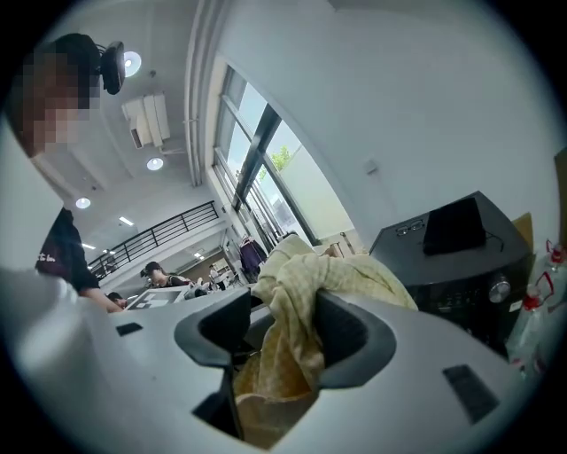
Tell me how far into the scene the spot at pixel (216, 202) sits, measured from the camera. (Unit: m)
4.607 m.

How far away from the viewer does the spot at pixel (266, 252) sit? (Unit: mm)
3698 mm.

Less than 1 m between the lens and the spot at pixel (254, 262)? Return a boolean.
False

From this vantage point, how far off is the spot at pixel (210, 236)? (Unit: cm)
476.2 cm.

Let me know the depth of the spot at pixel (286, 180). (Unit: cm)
201.7 cm.

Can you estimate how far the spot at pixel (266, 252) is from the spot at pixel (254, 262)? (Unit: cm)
45.4 cm.

